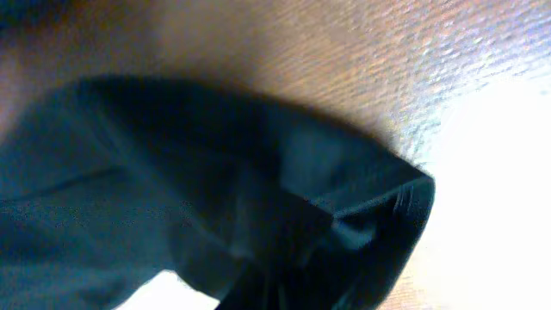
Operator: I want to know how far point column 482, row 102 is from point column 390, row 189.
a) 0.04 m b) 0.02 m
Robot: a)
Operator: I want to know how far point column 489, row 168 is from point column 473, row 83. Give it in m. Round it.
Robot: 0.03 m
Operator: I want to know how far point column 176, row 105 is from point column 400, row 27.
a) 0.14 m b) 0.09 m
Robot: b)
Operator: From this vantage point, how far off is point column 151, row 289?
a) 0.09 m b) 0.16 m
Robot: b)
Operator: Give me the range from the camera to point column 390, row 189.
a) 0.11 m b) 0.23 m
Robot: a)
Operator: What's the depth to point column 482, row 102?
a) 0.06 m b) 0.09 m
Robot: b)
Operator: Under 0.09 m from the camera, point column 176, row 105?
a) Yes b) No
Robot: b)
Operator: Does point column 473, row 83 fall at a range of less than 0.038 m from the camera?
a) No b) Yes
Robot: a)
